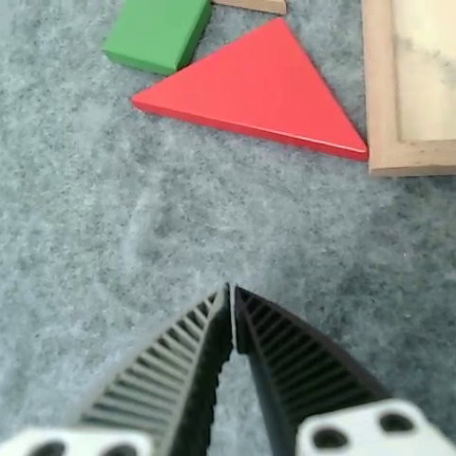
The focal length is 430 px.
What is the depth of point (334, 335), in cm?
14.2
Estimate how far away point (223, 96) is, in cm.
16.1
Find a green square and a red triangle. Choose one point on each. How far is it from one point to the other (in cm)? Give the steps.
Green square: at (155, 35), depth ≈ 16.7 cm
Red triangle: at (258, 87), depth ≈ 16.0 cm
Gap in the image plane ≈ 4.6 cm
Depth gap = 16.7 − 16.0 = 0.7 cm
Straight-line distance = √(gap in the image plane² + depth gap²) = √(4.6² + 0.7²) = 4.7 cm
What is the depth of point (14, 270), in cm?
16.2
